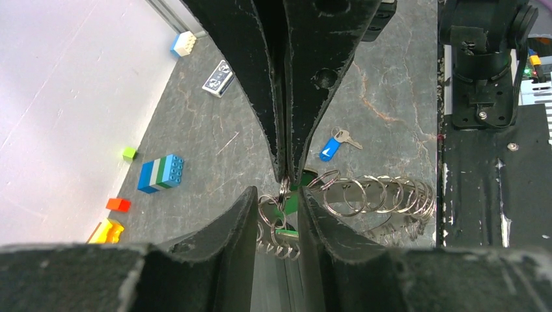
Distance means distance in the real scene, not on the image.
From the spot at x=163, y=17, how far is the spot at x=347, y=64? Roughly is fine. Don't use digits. Nine hundred thirty-two millimetres.
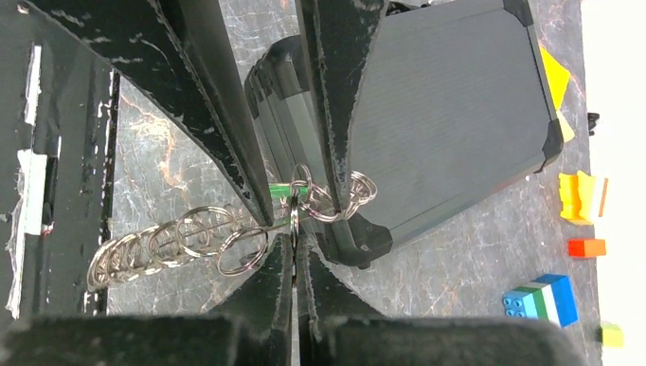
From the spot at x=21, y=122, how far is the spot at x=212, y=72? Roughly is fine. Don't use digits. Three hundred thirty-five millimetres.
